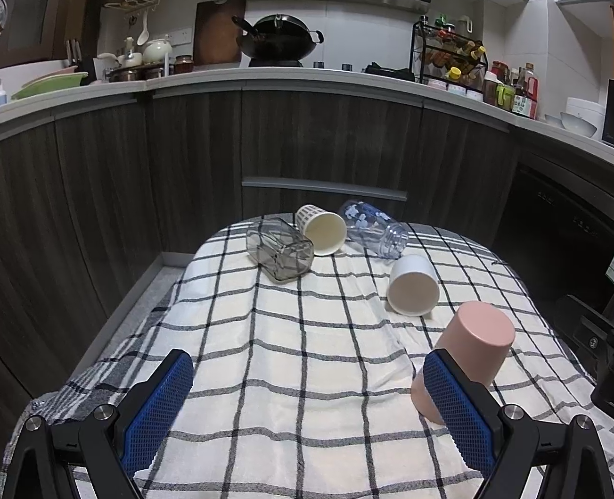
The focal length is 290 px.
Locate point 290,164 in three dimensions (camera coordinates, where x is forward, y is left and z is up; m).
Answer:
(0.965, 0.058, 0.292)

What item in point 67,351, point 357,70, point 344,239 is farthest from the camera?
point 357,70

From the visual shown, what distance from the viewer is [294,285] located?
400mm

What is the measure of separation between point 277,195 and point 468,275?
0.723m

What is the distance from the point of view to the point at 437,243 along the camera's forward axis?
1.806 feet

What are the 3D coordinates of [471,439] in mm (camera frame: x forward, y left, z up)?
(60, -47, -53)

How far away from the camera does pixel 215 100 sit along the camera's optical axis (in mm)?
853

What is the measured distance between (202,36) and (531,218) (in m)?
1.690

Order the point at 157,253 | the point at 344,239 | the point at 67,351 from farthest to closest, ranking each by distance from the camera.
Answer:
the point at 157,253, the point at 67,351, the point at 344,239

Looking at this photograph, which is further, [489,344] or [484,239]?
[484,239]

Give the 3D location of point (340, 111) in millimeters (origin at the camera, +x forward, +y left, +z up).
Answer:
(859, -108, 449)

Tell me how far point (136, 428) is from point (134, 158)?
41.82 inches

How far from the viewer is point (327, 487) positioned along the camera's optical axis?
0.549ft

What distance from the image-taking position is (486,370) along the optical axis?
185 millimetres

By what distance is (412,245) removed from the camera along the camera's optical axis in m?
0.531

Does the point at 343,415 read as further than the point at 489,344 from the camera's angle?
Yes

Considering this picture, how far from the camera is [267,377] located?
0.865ft

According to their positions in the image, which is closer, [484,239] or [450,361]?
[450,361]

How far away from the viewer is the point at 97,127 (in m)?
0.641

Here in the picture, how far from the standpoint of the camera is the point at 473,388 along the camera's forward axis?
0.241ft

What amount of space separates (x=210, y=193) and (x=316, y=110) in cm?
48.5

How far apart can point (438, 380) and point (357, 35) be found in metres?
1.558

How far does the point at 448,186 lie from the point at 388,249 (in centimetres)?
67.0
